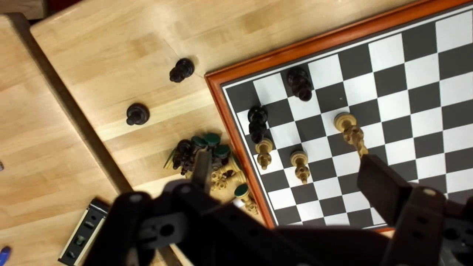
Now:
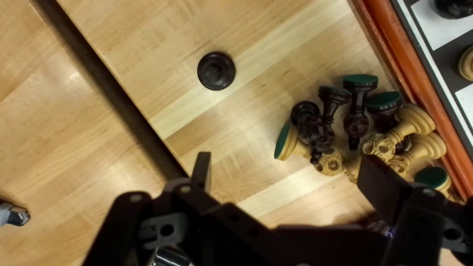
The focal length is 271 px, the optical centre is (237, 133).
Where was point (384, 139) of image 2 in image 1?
[215, 171]
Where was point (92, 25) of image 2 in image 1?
[63, 68]
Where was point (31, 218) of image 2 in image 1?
[4, 169]
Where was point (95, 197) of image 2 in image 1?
[52, 164]
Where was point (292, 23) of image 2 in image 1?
[183, 100]
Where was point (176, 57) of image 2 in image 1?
[115, 99]
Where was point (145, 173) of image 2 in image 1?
[88, 157]
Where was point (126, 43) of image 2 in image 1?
[84, 83]
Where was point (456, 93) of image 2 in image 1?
[253, 155]
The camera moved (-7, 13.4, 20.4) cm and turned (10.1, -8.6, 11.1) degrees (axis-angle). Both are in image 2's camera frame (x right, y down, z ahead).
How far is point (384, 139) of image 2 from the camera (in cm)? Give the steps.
In image 1: (215, 171)
Lens distortion: small
With the camera's turn undone = (215, 171) rotated by (-10.1, 8.6, -11.1) degrees = (268, 221)
Shift in x = 268 − 384 = -116 px
Pixels from centre = 268 − 237 = 31 px
Depth = (focal length × move right − pixels from centre × move ahead) ÷ shift = (271 × (-7) − 31 × 20.4) ÷ (-116) = (-1897 − 632.4) ÷ (-116) = -2529.4 ÷ (-116) = 21.8 cm
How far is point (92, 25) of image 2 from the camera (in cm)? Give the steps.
In image 1: (63, 68)
Lens distortion: small
With the camera's turn undone = (63, 68) rotated by (-10.1, 8.6, -11.1) degrees = (114, 147)
Shift in y = 147 − 25 = 122 px
Pixels from centre = 147 − 133 = 14 px
Depth = (focal length × move down − pixels from centre × move ahead) ÷ shift = (271 × 13.4 − 14 × 20.4) ÷ 122 = (3631.4 − 285.6) ÷ 122 = 3345.8 ÷ 122 = 27.4 cm
